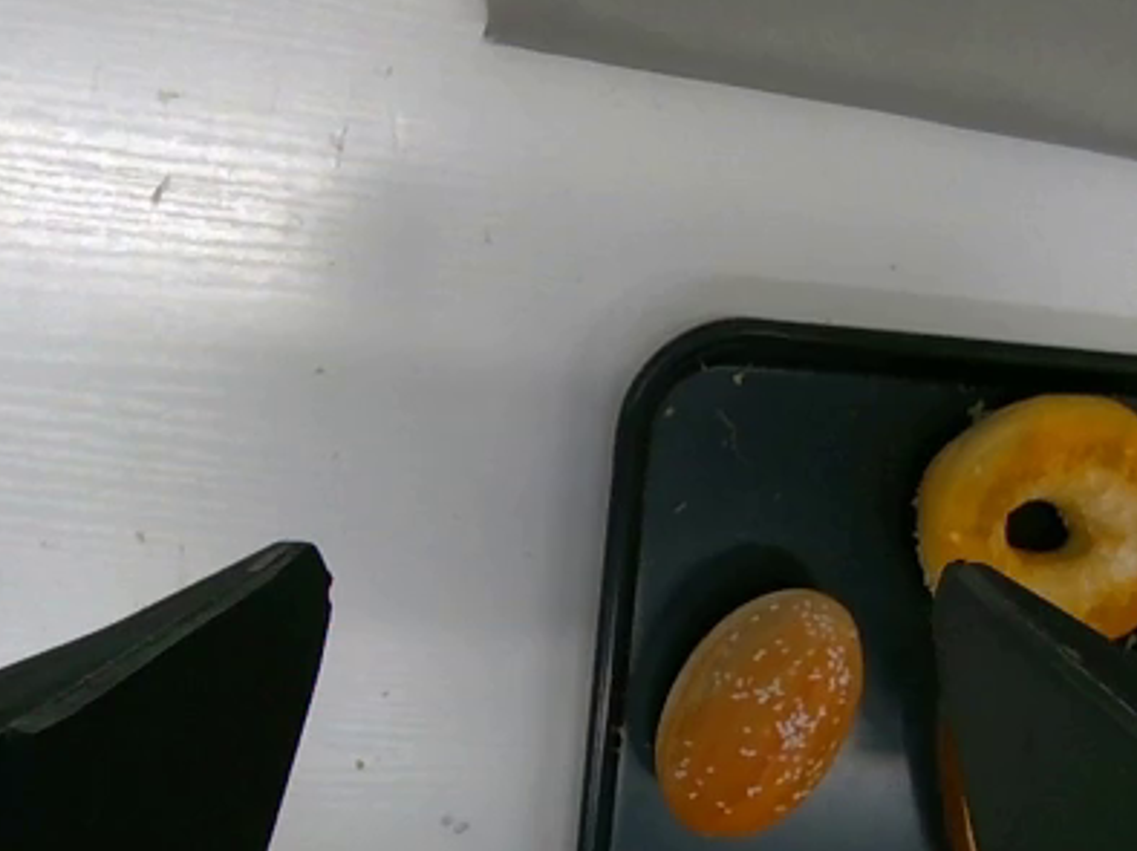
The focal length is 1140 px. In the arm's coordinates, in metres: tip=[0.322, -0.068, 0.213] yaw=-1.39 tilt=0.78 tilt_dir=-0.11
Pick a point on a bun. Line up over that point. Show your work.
Bun: at (760, 708)
Spot straight below the gripper: (469, 412)
Offset right in the image: about 0.081 m
Offset up in the image: about -0.087 m
Image right, in the arm's axes = (cos(yaw), sin(yaw)) = (cos(-1.39), sin(-1.39)) = (0.180, -0.984)
Image up, in the arm's axes = (-sin(yaw), cos(yaw)) = (0.984, 0.180)
Move = offset right * image right + offset up * image up = 0.081 * (0.180, -0.984) + (-0.087) * (0.984, 0.180) = (-0.071, -0.095) m
Target = tip + move = (0.322, -0.068) + (-0.071, -0.095) = (0.251, -0.163) m
Length of the move = sqrt((-0.071)^2 + (-0.095)^2) = 0.119 m
Lined up to begin with (within 0.02 m)? 0.119 >= 0.02, so no
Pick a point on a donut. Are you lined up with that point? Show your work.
Donut: at (1051, 509)
Spot straight below the gripper: (469, 412)
Offset right in the image: about 0.189 m
Offset up in the image: about -0.035 m
Image right, in the arm's axes = (cos(yaw), sin(yaw)) = (cos(-1.39), sin(-1.39)) = (0.180, -0.984)
Image up, in the arm's axes = (-sin(yaw), cos(yaw)) = (0.984, 0.180)
Move = offset right * image right + offset up * image up = 0.189 * (0.180, -0.984) + (-0.035) * (0.984, 0.180) = (0.000, -0.192) m
Target = tip + move = (0.322, -0.068) + (0.000, -0.192) = (0.322, -0.260) m
Length of the move = sqrt(0.000^2 + (-0.192)^2) = 0.192 m
Lined up (within 0.02 m)? 0.192 >= 0.02, so no
